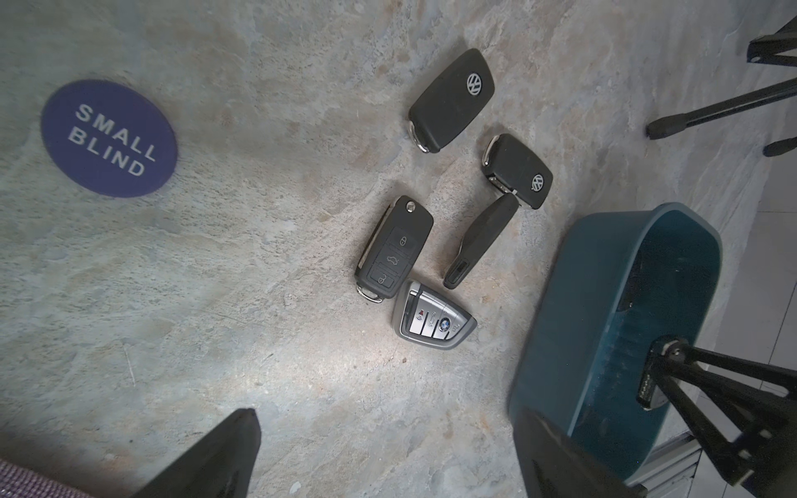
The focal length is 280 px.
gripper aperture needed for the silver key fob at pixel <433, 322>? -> Around 3.7 cm
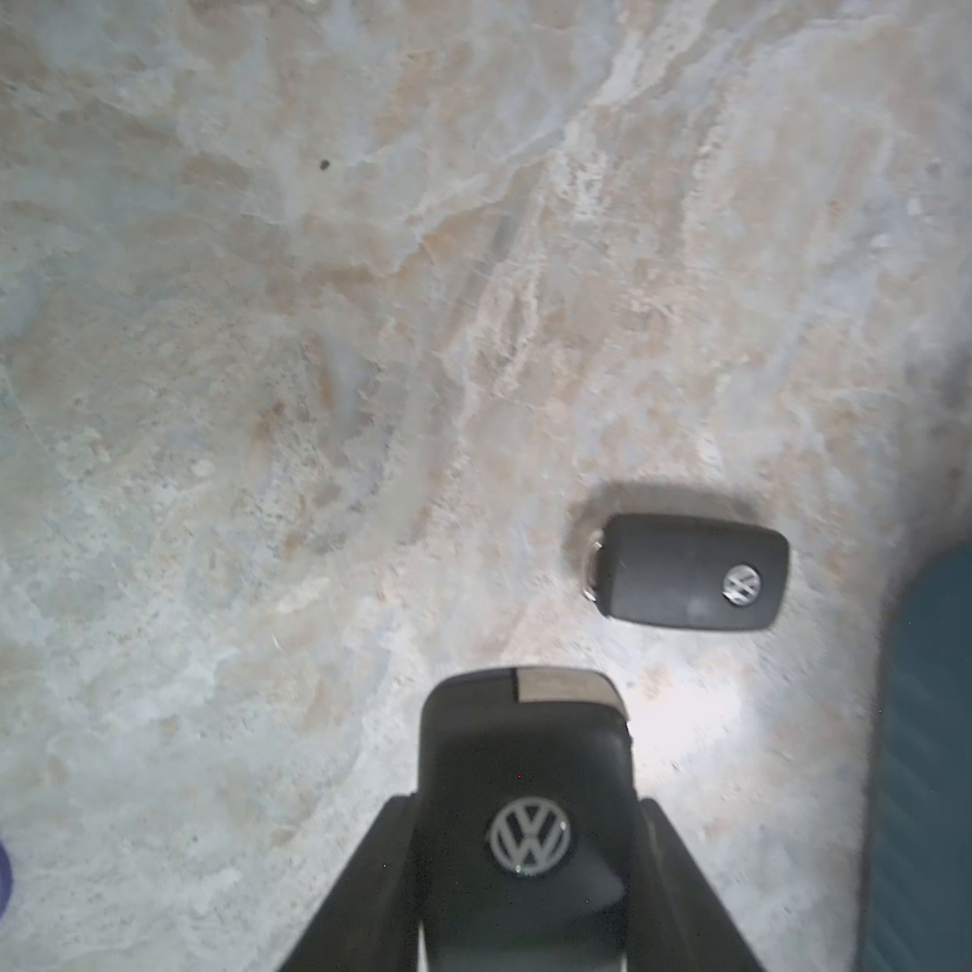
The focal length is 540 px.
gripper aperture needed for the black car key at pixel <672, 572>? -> Around 3.3 cm
